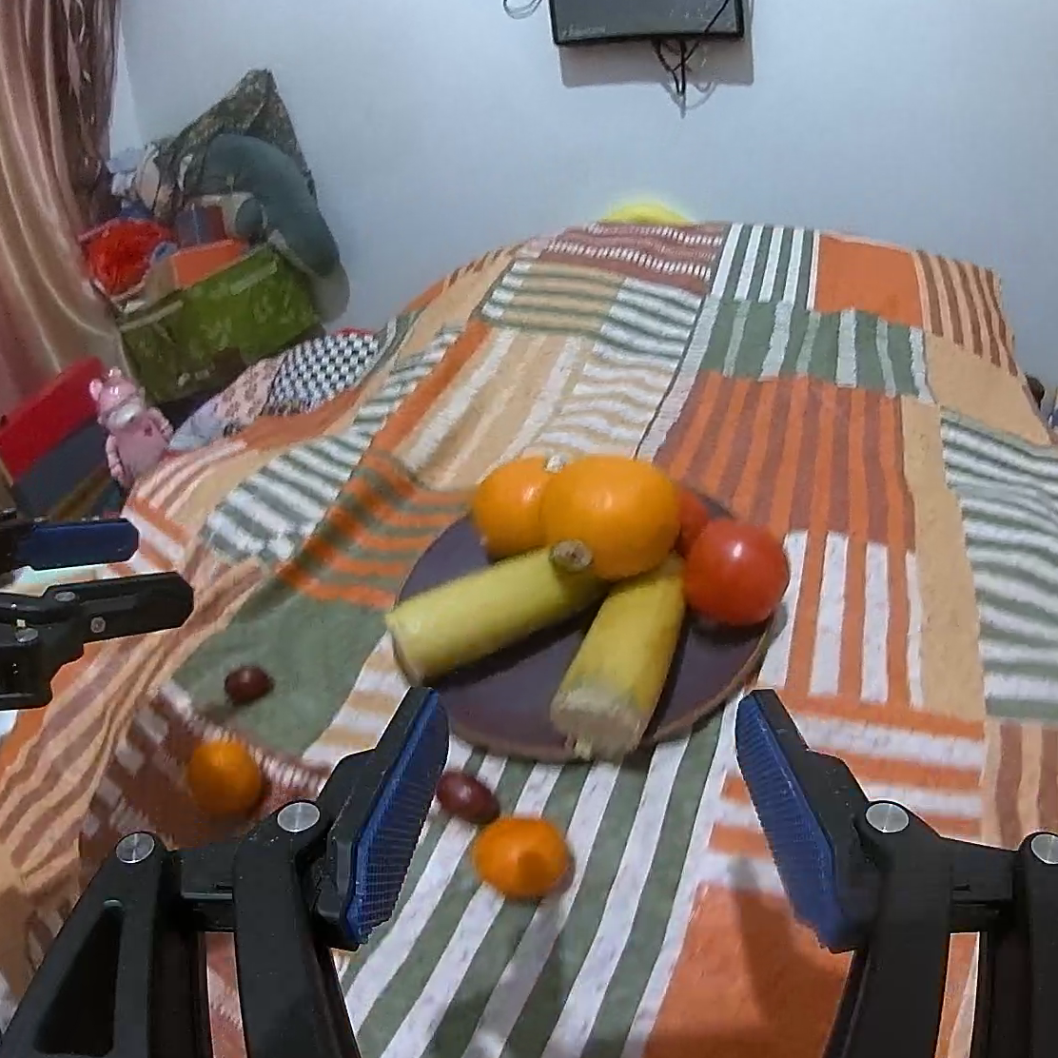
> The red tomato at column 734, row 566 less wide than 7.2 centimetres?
Yes
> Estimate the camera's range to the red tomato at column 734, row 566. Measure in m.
About 0.242 metres
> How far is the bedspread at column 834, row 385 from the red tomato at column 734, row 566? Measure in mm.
About 266 millimetres
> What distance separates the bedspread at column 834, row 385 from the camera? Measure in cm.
About 42.4 centimetres
